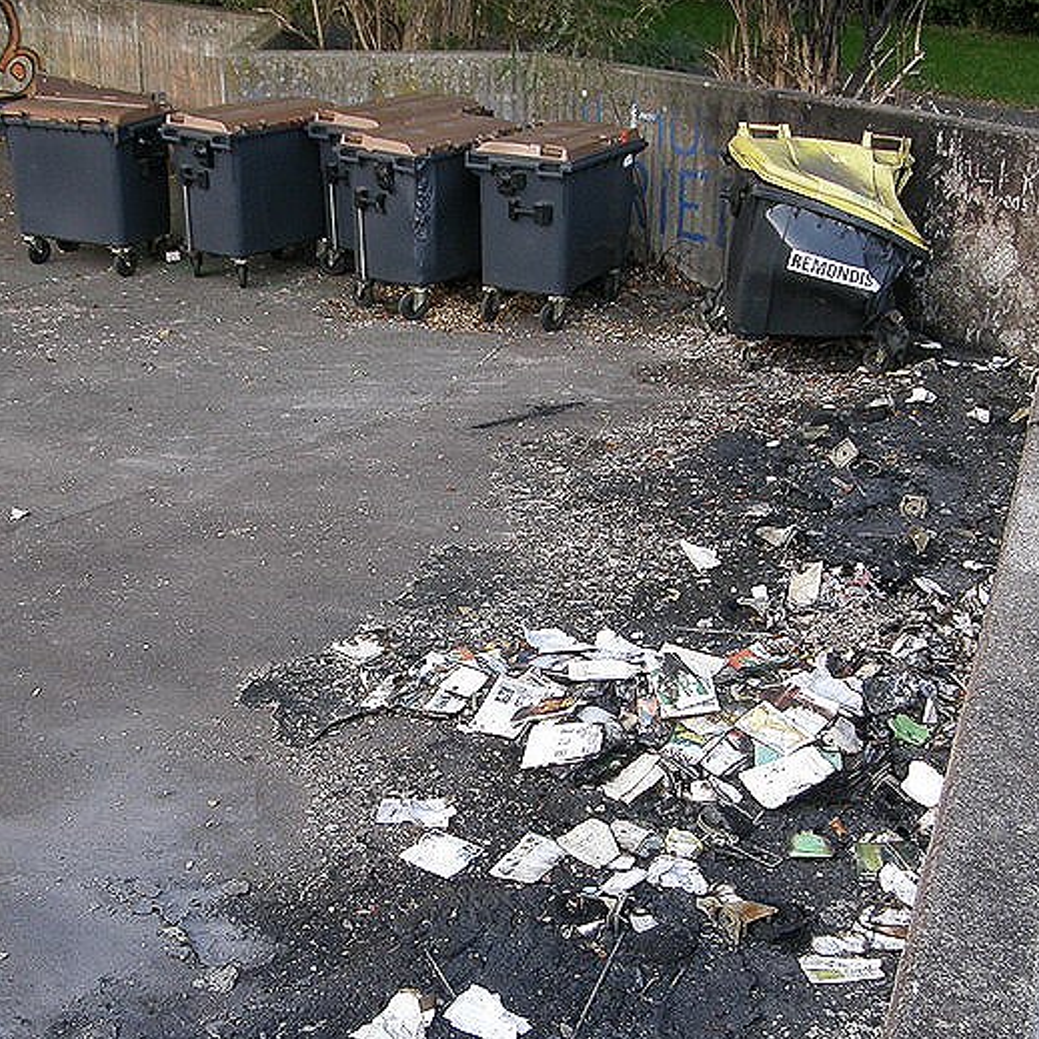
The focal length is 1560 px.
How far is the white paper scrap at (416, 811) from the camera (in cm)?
518.8
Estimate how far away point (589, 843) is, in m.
4.957
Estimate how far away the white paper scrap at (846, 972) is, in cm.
444.5
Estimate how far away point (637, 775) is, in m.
5.250
